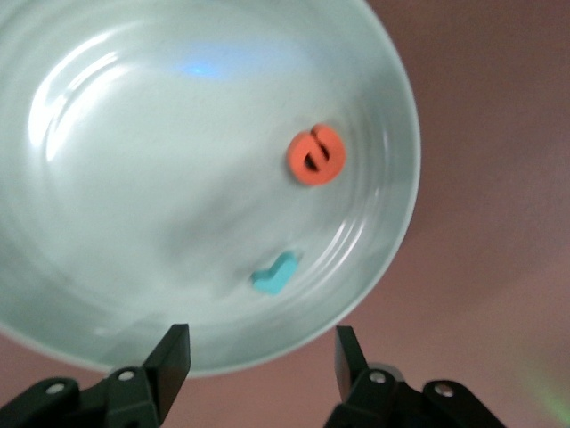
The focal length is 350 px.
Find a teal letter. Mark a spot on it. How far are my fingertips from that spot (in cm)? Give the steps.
Where the fingertips would meet: pixel (264, 341), depth ≈ 16.4 cm
Teal letter: pixel (274, 274), depth ≈ 18.4 cm
Forward = object depth − fingertip depth = 18.4 − 16.4 = 2.0 cm
Right of the fingertips ≈ 0.4 cm
Down from the fingertips ≈ -2.9 cm
Total distance = √(forward² + right² + down²) = √(2.0² + 0.4² + (-2.9)²) = 3.5 cm
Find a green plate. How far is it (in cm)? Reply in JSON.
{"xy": [106, 222], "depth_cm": 15.8}
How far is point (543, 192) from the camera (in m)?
0.199
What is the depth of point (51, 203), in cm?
14.9
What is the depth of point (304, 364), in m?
0.239
